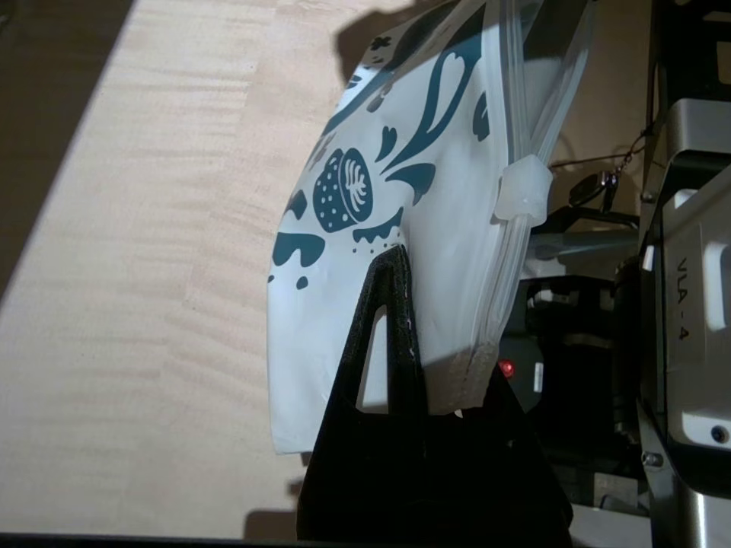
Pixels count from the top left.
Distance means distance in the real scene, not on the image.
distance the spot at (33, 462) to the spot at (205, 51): 0.21 metres
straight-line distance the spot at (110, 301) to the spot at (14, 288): 0.04 metres
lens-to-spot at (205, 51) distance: 0.26 metres
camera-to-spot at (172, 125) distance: 0.24 metres
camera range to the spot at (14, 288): 0.22 metres
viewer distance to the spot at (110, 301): 0.21 metres
